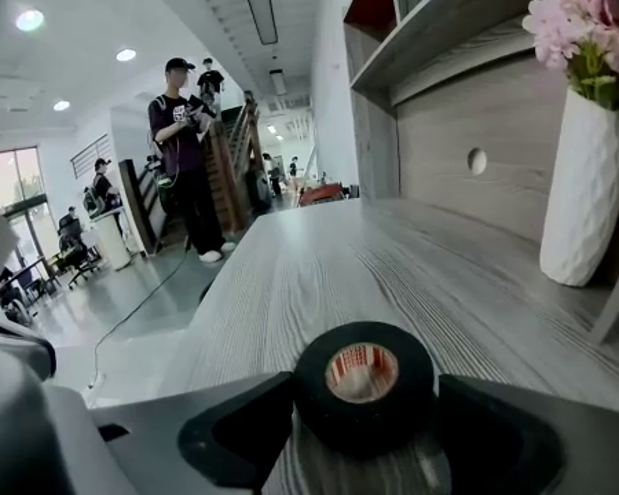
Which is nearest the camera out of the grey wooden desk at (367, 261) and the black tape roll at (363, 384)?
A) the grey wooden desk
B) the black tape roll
B) the black tape roll

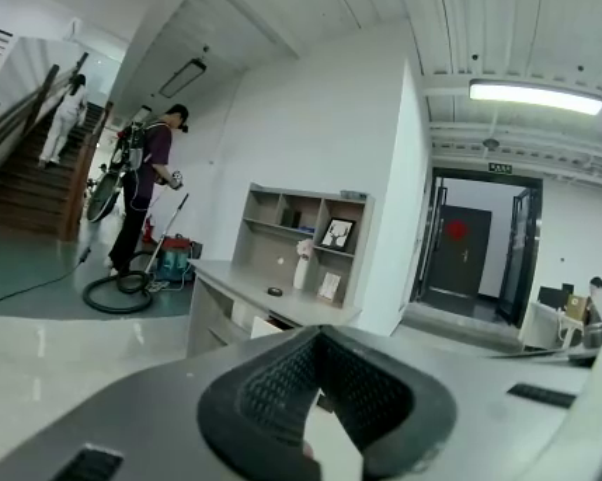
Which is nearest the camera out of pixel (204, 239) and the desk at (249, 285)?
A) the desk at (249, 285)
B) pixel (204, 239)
A) the desk at (249, 285)

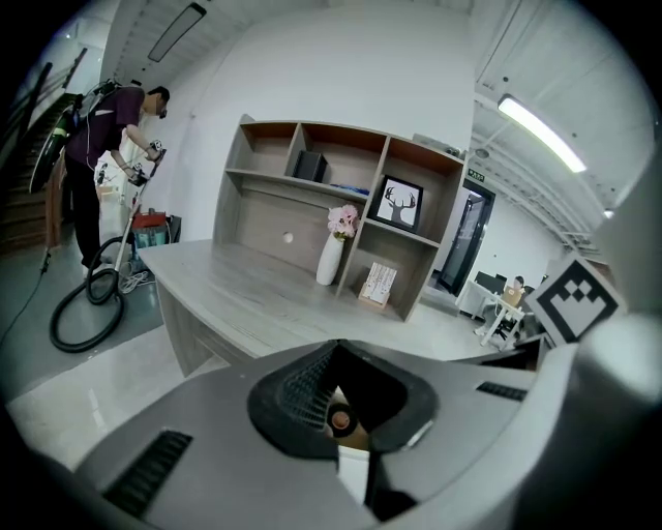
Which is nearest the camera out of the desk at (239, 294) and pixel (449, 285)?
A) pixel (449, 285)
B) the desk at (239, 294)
B) the desk at (239, 294)

